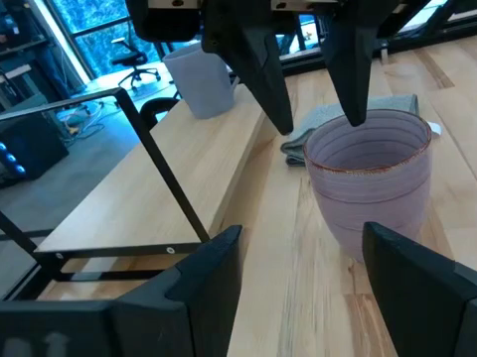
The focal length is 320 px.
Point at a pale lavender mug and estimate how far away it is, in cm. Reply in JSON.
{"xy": [369, 160], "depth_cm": 27.4}
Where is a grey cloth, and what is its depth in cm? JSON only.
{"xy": [401, 100], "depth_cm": 43.5}
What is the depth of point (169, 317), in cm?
5.0
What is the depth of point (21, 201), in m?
2.61
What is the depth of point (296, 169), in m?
0.41
